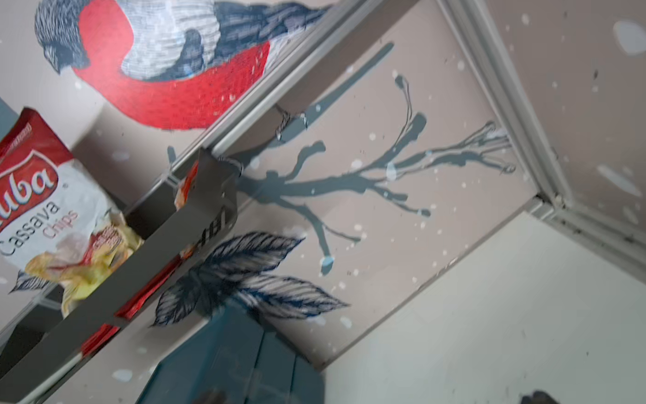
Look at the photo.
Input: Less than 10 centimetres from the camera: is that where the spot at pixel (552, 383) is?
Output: No.
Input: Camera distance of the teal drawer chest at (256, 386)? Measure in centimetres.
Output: 45.1 centimetres.
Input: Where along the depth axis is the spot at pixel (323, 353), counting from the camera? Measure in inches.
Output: 25.9 inches.
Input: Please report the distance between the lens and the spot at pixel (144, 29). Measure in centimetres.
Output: 49.7 centimetres.
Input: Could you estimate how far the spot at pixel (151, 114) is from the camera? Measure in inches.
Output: 20.7 inches.
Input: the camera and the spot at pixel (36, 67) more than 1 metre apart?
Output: No.
